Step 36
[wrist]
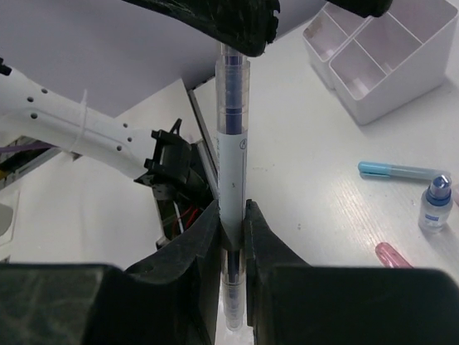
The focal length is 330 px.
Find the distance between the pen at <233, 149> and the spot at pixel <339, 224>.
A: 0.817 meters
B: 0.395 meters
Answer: B: 0.395 meters
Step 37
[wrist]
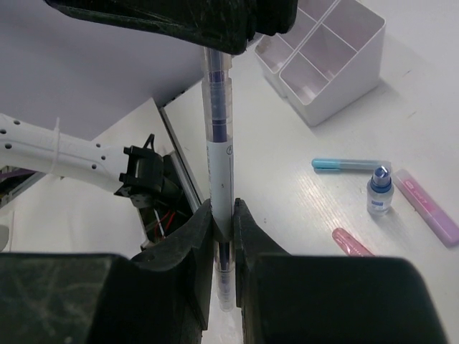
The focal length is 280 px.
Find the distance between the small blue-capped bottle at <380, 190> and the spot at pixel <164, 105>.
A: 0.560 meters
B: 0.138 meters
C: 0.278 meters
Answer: A: 0.560 meters
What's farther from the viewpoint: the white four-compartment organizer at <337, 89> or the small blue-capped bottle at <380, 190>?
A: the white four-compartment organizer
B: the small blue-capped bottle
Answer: A: the white four-compartment organizer
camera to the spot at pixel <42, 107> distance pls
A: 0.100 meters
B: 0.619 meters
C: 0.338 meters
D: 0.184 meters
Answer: B: 0.619 meters
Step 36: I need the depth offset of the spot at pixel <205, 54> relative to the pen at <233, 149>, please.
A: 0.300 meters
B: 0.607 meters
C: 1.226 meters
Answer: B: 0.607 meters
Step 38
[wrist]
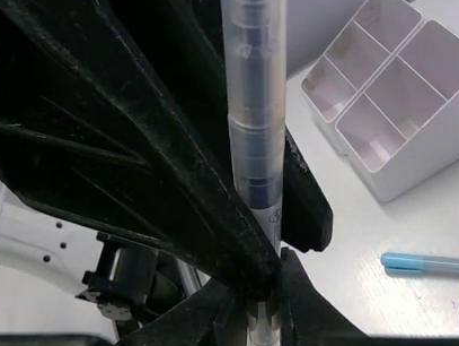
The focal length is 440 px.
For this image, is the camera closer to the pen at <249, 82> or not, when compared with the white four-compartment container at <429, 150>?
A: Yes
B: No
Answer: A: Yes
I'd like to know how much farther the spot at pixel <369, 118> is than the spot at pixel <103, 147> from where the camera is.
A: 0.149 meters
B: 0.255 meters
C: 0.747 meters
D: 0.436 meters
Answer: D: 0.436 meters
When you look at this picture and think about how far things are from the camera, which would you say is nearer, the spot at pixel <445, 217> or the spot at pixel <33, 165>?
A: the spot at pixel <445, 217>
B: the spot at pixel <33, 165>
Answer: B: the spot at pixel <33, 165>
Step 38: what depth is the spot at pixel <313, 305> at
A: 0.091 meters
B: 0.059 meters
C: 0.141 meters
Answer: A: 0.091 meters
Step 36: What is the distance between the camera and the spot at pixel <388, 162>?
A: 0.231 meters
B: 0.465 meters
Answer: B: 0.465 meters
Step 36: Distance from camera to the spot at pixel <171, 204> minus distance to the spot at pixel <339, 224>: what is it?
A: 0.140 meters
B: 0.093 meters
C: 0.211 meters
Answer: A: 0.140 meters
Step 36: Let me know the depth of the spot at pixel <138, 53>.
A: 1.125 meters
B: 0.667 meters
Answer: B: 0.667 meters
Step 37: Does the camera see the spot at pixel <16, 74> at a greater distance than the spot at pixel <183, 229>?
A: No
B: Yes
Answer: B: Yes
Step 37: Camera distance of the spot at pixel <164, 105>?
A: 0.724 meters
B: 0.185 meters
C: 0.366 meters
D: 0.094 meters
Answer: A: 0.724 meters
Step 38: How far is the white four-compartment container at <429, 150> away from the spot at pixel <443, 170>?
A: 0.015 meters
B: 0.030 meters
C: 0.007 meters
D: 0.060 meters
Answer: D: 0.060 meters
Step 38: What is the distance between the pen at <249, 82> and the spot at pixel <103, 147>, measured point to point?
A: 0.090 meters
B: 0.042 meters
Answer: B: 0.042 meters
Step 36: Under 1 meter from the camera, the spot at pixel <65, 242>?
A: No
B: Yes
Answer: B: Yes
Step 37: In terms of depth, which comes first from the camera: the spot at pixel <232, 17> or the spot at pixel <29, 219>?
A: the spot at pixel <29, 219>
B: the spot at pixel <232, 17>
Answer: B: the spot at pixel <232, 17>
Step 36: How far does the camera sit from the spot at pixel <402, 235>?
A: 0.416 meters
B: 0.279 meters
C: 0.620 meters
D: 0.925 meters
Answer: A: 0.416 meters
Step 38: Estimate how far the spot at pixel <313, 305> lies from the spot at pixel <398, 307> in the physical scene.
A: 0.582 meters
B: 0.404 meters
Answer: B: 0.404 meters
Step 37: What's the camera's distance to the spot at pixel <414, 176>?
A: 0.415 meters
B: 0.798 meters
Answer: A: 0.415 meters
